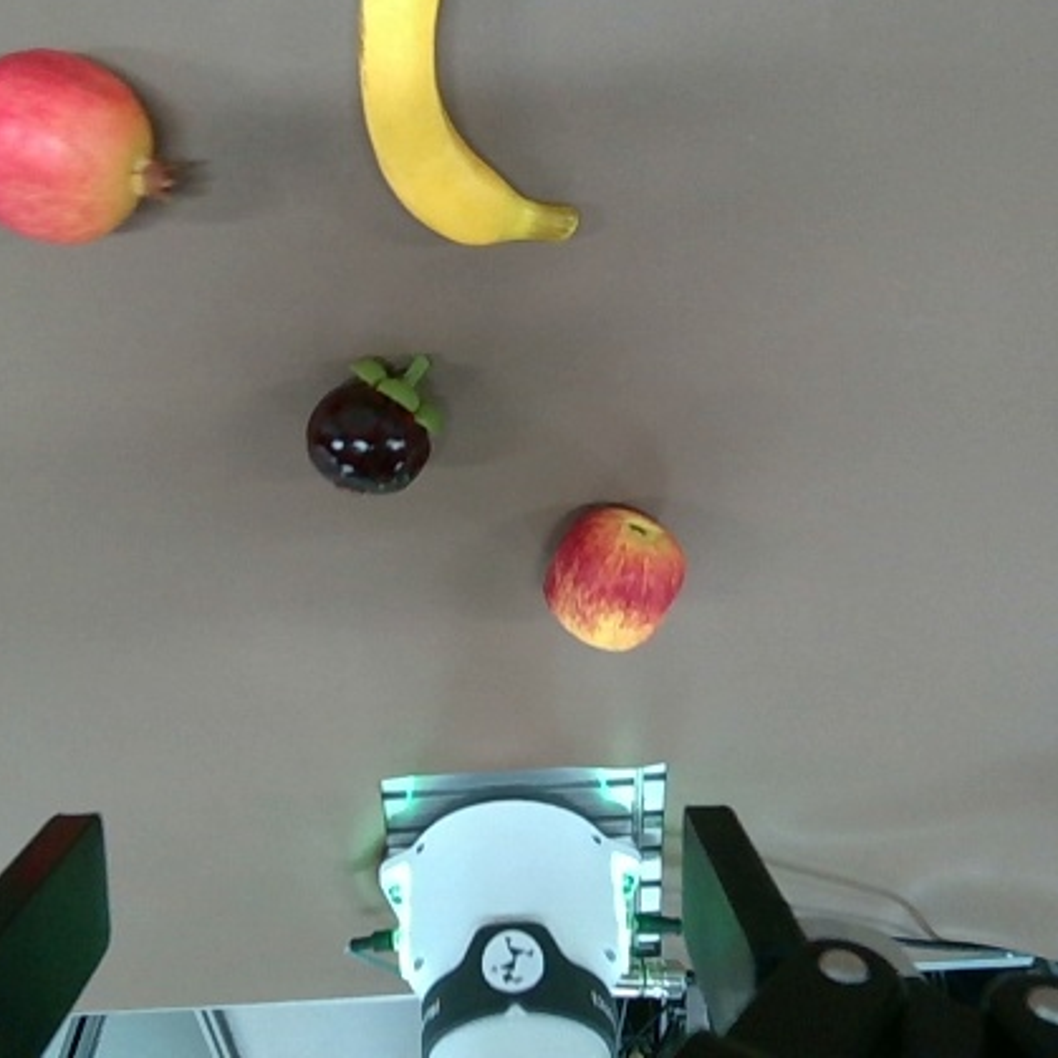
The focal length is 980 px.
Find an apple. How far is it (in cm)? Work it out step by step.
Location: (614, 576)
Opposite edges: (574, 635), (652, 518)
Apparent size = √((652 − 574)² + (635 − 518)²) = 141 px
Actual size ≈ 7.5 cm
Depth = focal length × actual size / apparent size = 980 × 7.5 / 141 = 52.1 cm
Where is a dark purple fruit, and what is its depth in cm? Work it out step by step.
Location: (372, 425)
Opposite edges: (369, 359), (375, 493)
Apparent size = √((375 − 369)² + (493 − 359)²) = 134 px
Actual size ≈ 6.7 cm
Depth = focal length × actual size / apparent size = 980 × 6.7 / 134 = 49.0 cm
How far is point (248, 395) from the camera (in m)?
0.510
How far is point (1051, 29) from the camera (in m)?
0.421
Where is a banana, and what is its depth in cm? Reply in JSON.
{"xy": [440, 180], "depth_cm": 42.0}
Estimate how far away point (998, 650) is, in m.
0.606
